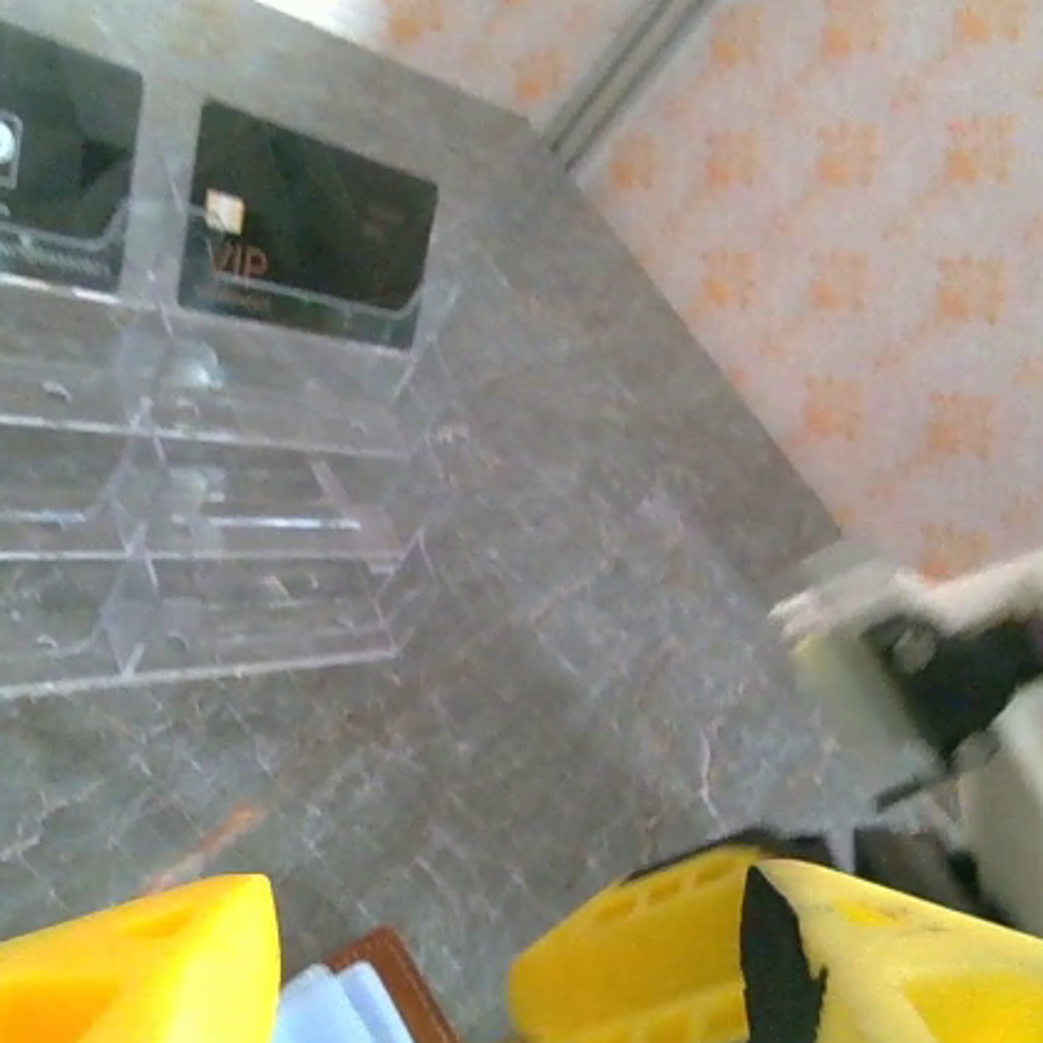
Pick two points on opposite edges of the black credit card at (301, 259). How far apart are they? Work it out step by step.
Physical size: about 5.3 cm
Edge pixels: (288, 326), (325, 144)
Size in pixels = sqrt((325 - 288)^2 + (326 - 144)^2) = 186 px
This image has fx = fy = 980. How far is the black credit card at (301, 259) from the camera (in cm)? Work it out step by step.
Distance from the camera = focal length * physical size / size in pixels = 980 * 5.3 / 186 = 27.9 cm
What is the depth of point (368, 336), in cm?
30.8
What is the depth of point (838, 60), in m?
0.72
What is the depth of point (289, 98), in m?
0.56
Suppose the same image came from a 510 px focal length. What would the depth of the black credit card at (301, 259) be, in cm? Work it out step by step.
Distance from the camera = focal length * physical size / size in pixels = 510 * 5.3 / 186 = 14.5 cm
